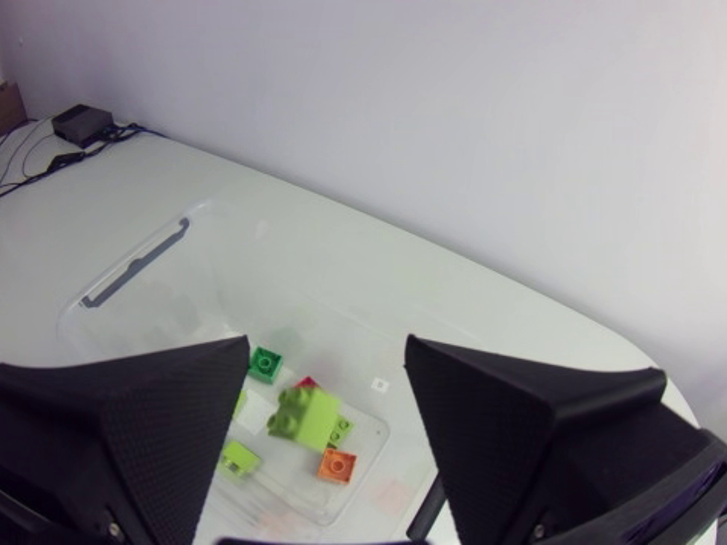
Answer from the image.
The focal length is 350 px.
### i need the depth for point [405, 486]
31.1 centimeters

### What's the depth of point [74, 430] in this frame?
3.7 centimeters

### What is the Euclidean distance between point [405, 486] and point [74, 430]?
35.1 centimeters

